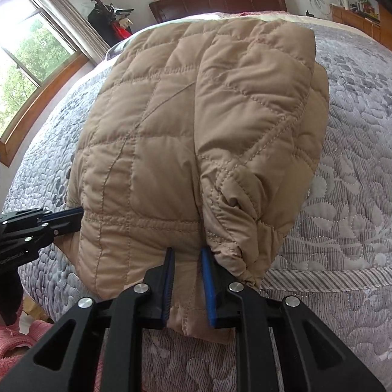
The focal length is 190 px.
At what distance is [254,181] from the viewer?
0.084m

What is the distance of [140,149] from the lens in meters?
0.113

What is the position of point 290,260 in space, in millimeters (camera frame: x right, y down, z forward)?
(68, 45, 113)

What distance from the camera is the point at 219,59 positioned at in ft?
0.317

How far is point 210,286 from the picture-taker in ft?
0.256

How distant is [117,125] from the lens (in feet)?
0.403

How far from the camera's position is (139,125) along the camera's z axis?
0.116 metres

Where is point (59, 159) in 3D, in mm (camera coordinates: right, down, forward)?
(-285, -81, 305)

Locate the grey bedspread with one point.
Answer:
(370,180)

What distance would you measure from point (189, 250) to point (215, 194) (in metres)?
0.040

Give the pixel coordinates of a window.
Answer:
(8,60)

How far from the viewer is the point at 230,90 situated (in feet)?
0.304

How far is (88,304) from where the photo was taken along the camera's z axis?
0.189 feet

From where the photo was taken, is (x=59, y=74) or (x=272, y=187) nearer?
(x=272, y=187)

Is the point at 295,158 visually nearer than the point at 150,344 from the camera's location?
Yes

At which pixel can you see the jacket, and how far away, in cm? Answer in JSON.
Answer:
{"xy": [188, 120], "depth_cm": 10.9}

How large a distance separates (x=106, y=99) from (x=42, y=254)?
0.834 feet

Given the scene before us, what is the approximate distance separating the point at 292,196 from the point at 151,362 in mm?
168

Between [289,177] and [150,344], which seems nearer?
[289,177]

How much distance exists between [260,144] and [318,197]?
79 mm
